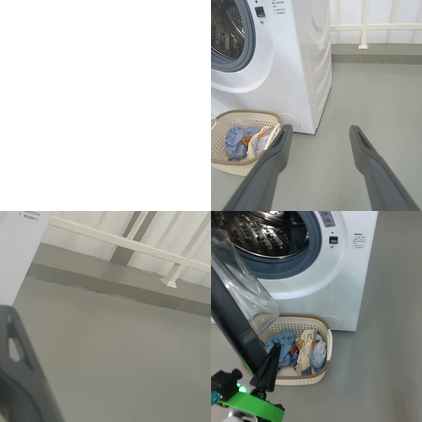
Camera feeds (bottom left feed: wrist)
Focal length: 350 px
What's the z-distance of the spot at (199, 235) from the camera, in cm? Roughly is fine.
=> 164cm
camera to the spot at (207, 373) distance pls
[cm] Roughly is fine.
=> 136cm
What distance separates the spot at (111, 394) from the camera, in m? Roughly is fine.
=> 1.00m
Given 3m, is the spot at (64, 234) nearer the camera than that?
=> yes
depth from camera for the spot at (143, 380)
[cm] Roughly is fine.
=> 113cm
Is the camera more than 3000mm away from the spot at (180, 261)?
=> no
